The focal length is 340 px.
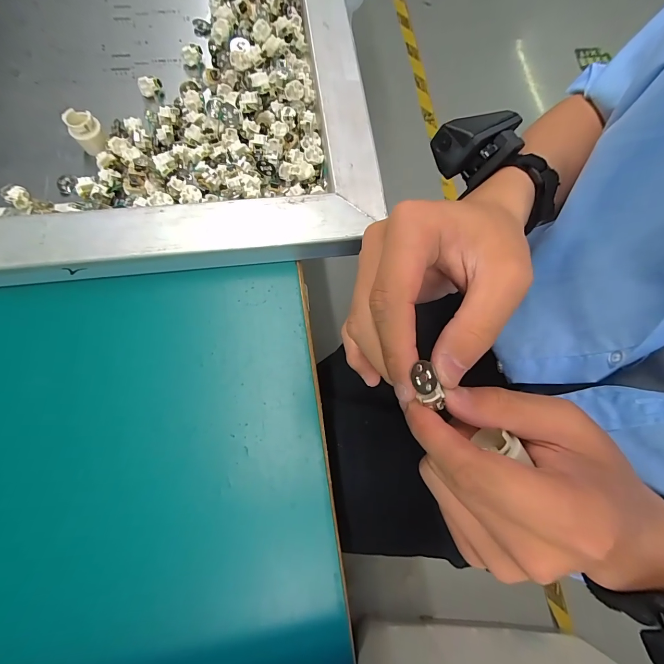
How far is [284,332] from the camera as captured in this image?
23.5cm

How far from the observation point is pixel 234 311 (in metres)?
0.236

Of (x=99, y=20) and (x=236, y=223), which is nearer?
(x=236, y=223)

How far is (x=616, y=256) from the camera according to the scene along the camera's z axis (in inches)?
9.42

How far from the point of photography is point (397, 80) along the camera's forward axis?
165.5 centimetres

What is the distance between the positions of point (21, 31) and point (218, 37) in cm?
17.5

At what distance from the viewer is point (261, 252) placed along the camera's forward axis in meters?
0.231

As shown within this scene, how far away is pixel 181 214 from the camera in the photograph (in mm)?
224

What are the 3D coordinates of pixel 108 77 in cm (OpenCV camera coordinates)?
(-18.7, -21.2, 28.1)

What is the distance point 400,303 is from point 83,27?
0.382 m

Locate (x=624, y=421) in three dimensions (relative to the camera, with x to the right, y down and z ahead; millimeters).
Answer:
(192, 59, 221)

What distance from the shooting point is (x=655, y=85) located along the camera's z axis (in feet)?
0.617

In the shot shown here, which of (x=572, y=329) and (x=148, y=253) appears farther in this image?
(x=572, y=329)

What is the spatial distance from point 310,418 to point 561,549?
0.461 feet

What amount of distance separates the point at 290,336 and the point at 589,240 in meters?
0.236

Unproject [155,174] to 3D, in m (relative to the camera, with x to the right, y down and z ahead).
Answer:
(-0.128, -0.114, 0.244)

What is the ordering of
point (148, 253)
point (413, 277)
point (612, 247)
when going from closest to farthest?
1. point (413, 277)
2. point (148, 253)
3. point (612, 247)

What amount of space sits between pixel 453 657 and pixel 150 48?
1.097m

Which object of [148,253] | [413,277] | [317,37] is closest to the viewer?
[413,277]

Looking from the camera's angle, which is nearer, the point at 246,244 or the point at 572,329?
the point at 246,244

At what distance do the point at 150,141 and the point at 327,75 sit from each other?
0.144 metres

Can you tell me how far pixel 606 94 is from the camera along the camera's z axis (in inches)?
10.44

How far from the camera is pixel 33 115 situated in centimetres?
26.6
